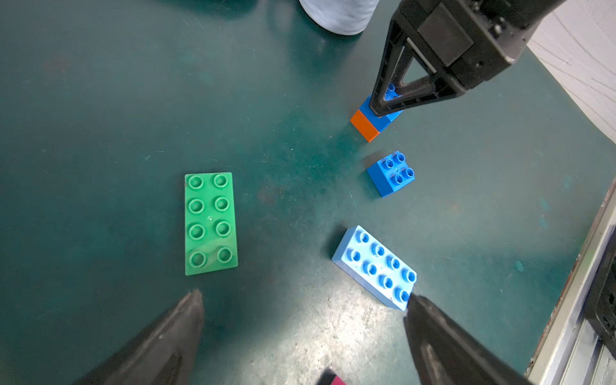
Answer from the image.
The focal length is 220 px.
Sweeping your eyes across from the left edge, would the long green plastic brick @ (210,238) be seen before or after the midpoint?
before
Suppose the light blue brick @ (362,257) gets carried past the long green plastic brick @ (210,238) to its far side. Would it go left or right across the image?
left
